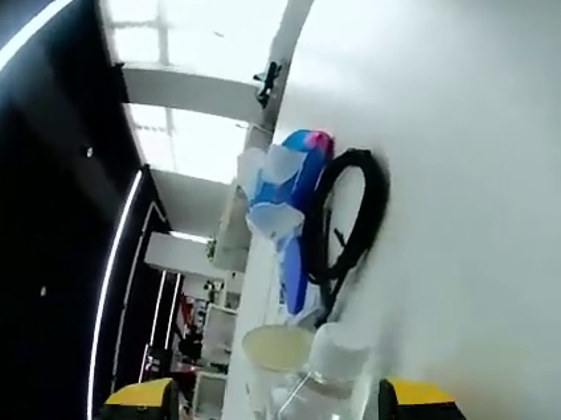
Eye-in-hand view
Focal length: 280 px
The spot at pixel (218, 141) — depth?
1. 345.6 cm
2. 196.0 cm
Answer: 1. 345.6 cm
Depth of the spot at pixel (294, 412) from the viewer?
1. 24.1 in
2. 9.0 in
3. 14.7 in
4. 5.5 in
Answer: 4. 5.5 in
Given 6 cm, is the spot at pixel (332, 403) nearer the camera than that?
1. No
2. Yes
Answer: 1. No
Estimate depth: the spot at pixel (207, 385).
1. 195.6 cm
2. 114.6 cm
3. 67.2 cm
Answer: 1. 195.6 cm
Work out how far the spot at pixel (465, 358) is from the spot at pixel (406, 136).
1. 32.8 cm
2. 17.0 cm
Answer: 2. 17.0 cm
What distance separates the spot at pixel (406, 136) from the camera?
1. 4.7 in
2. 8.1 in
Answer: 2. 8.1 in
